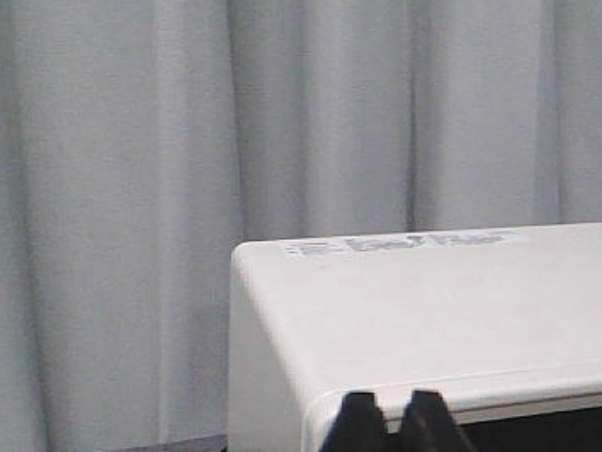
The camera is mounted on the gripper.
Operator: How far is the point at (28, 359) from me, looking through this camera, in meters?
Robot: It's roughly 0.639 meters from the lens.
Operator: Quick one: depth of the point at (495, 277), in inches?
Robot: Close to 16.9 inches.
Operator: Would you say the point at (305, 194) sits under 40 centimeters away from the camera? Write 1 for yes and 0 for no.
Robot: 0
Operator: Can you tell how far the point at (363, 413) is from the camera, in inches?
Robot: Roughly 4.0 inches.
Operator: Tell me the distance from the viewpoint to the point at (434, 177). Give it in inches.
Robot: 27.5 inches or so.
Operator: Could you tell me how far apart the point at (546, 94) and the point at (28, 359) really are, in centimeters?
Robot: Looks like 45.2 centimeters.
